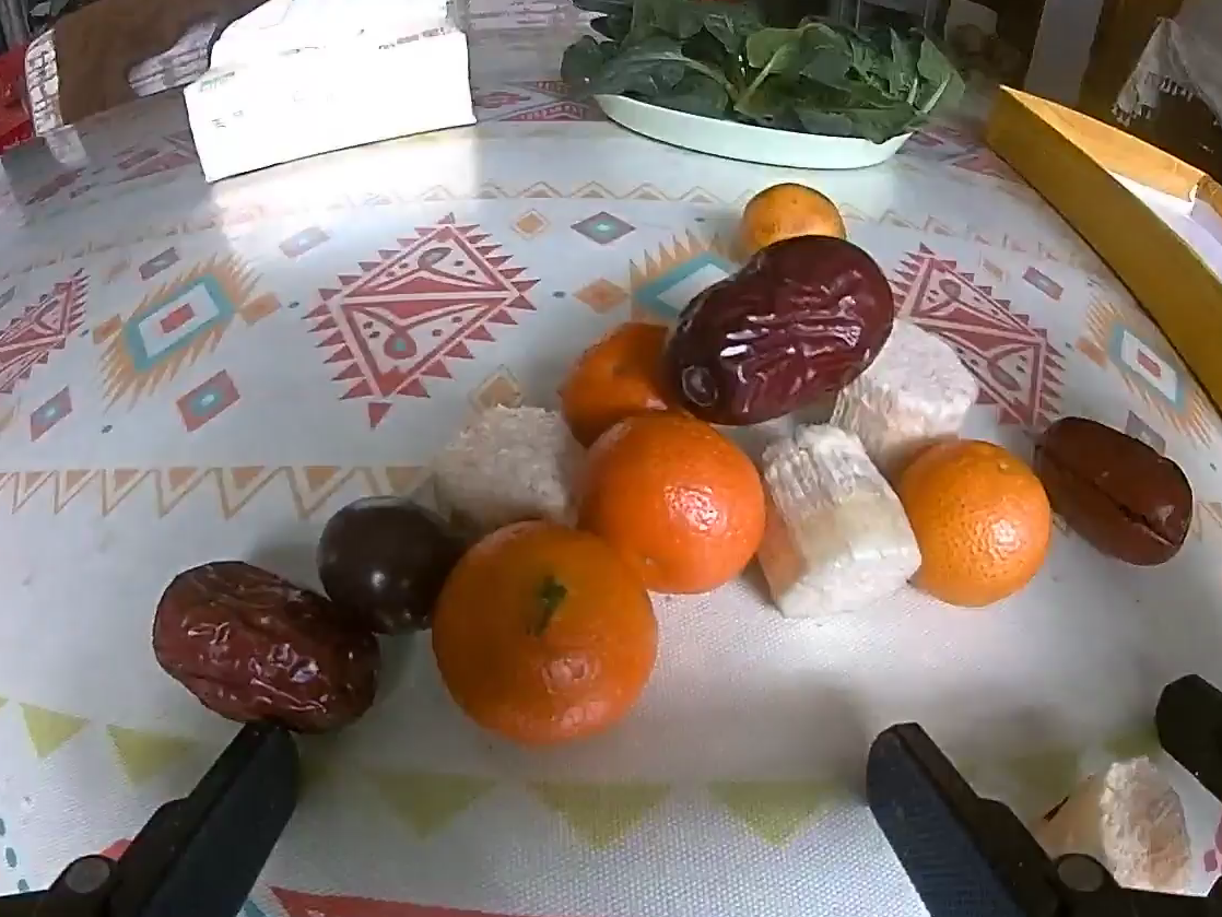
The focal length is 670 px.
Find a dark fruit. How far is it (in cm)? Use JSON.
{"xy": [385, 557], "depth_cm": 10.7}
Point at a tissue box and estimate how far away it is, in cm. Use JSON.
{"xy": [361, 54], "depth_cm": 23.7}
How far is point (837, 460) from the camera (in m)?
0.119
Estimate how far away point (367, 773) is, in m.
0.110
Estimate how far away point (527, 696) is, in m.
0.095
